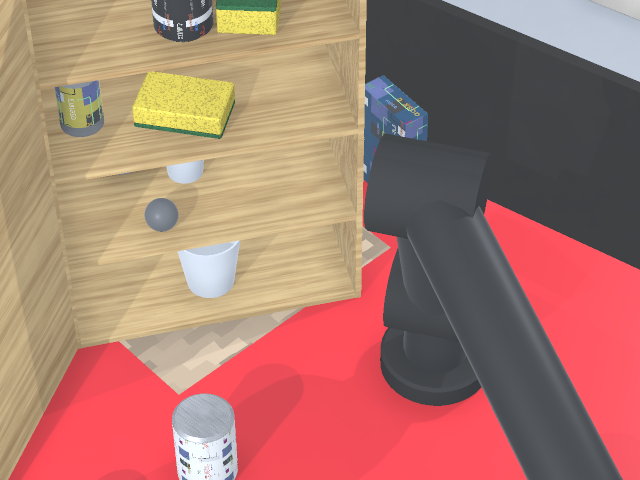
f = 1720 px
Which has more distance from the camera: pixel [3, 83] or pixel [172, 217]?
pixel [172, 217]

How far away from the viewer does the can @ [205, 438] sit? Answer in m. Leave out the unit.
2.01

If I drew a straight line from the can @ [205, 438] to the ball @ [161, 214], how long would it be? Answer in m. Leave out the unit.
0.30

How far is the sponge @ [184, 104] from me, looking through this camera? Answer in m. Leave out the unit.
2.08

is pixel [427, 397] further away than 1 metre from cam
Yes.

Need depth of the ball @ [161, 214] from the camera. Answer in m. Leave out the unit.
2.15

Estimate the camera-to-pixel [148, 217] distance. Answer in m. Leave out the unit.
2.16

